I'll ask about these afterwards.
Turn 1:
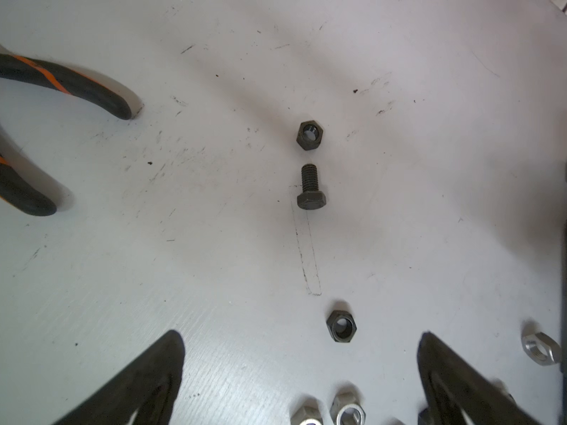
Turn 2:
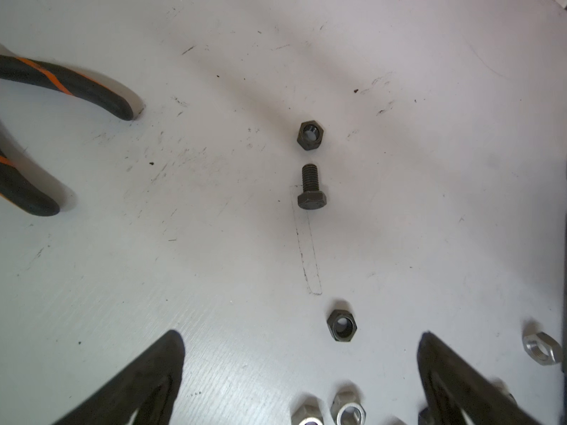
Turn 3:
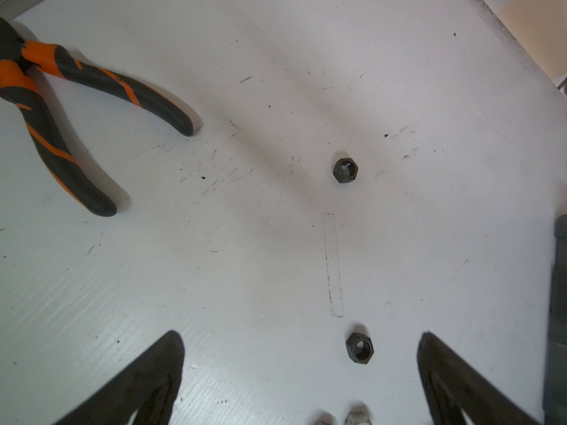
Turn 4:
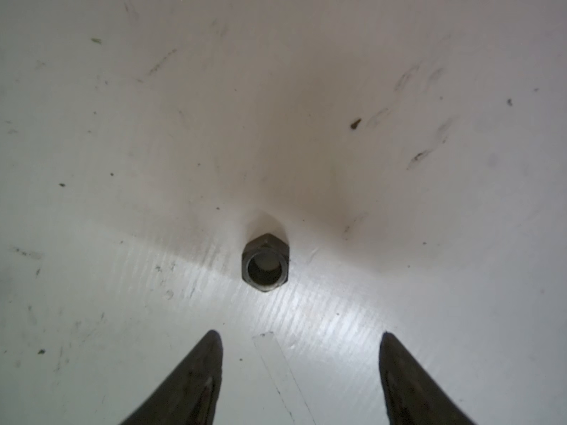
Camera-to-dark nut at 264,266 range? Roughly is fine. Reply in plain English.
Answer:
11 centimeters.
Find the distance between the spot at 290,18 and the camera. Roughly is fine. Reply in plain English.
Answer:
Its depth is about 9 centimeters.
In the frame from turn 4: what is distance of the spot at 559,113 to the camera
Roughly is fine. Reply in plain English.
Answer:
About 9 centimeters.
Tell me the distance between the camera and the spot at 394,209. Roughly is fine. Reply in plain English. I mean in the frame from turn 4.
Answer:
I'd estimate 11 centimeters.
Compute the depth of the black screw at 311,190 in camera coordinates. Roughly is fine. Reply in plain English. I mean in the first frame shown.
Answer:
Looks like 19 centimeters.
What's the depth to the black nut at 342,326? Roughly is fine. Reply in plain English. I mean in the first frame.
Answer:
Its depth is about 19 centimeters.
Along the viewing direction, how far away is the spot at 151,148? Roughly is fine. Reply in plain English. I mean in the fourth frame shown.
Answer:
The camera is 10 centimeters from the spot at 151,148.
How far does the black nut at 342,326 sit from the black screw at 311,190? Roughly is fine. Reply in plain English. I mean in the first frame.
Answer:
It's about 11 centimeters.
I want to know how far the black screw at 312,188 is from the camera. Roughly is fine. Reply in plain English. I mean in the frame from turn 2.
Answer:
Depth: 20 centimeters.
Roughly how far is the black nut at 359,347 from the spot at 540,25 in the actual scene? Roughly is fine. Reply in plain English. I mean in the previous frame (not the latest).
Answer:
roughly 49 centimeters
